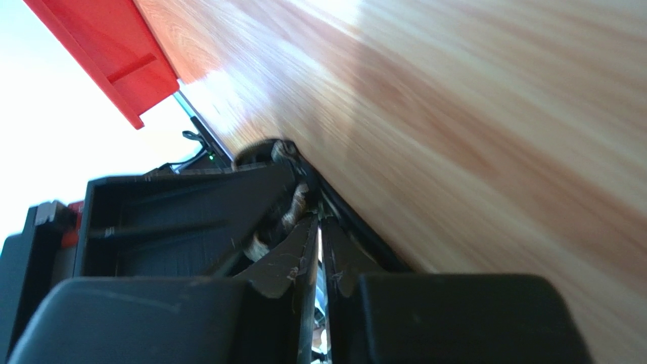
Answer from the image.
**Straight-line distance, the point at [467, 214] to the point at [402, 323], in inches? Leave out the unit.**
1.8

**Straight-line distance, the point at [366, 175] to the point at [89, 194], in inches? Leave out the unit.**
4.1

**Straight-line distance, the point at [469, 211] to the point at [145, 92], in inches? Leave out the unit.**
16.4

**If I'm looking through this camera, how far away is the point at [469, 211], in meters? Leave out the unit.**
0.069

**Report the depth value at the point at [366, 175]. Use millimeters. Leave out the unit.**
104

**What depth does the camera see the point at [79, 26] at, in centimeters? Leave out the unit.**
30.6

